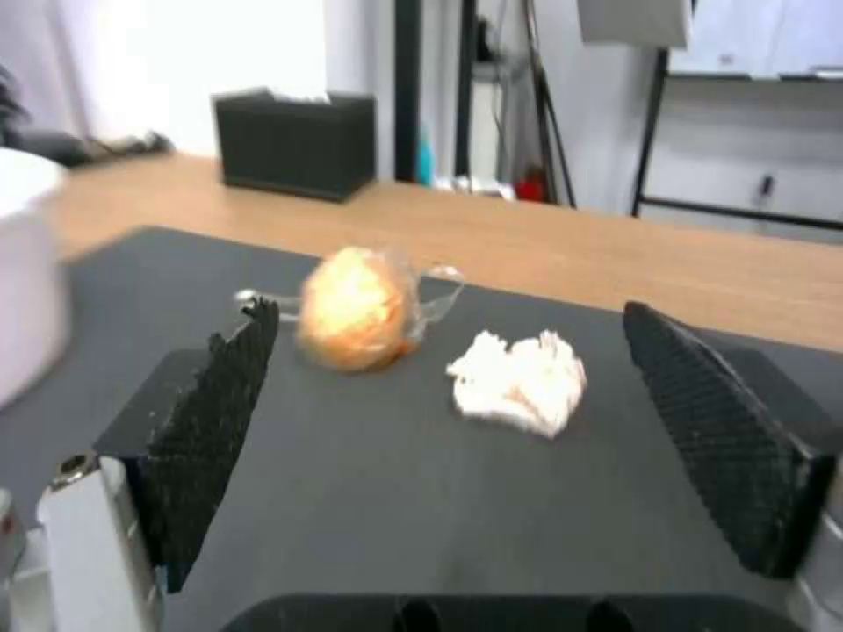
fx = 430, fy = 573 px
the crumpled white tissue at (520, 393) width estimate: 2.3 in
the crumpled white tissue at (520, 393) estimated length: 3.5 in
